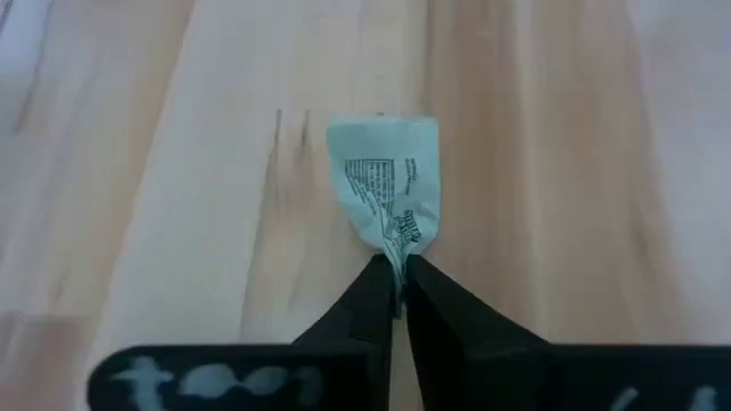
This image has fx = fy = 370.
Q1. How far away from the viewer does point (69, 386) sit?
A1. 10 centimeters.

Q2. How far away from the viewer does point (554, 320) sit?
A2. 11 centimeters.

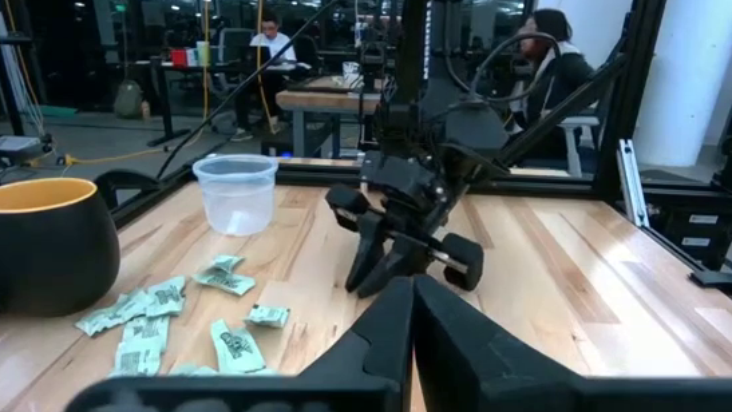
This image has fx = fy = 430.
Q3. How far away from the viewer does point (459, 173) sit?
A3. 47 centimeters.

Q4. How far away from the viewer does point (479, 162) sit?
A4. 44 centimeters.

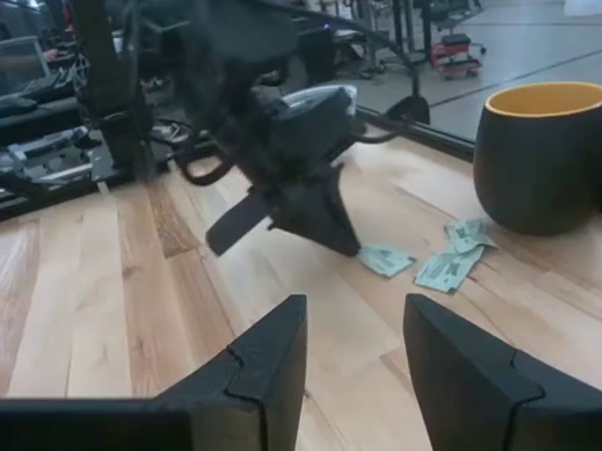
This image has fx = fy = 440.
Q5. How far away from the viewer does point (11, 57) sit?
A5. 269 centimeters.

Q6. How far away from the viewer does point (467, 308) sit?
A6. 31 centimeters.

